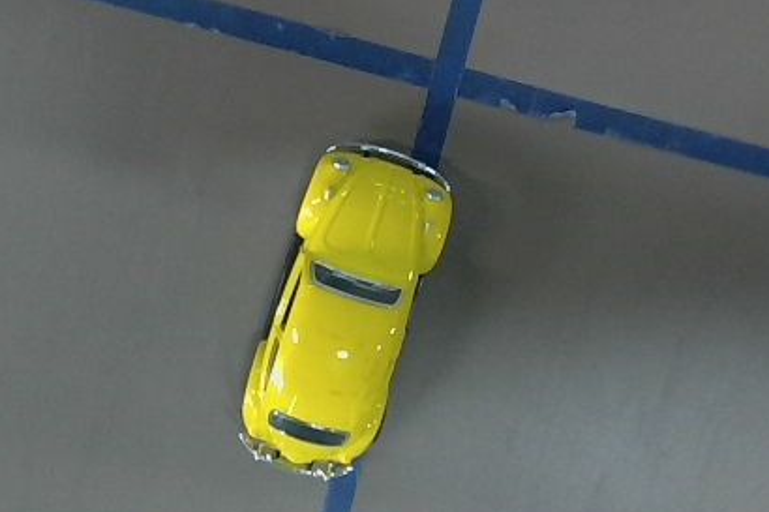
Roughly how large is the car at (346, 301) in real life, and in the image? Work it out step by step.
True span ~ 10.4 cm
Opposite edges: (291, 468), (396, 151)
Span in the image = sqrt((396 - 291)**2 + (468 - 151)**2) = 334 px
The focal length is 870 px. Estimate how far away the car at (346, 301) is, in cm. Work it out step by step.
Distance from the camera = focal length * true span / span in the image = 870 * 10.4 / 334 = 27.1 cm
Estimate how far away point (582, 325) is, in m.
0.276
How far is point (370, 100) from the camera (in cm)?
26.0
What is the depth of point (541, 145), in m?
0.265
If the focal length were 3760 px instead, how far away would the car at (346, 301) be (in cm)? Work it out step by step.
Distance from the camera = focal length * true span / span in the image = 3760 * 10.4 / 334 = 117.1 cm
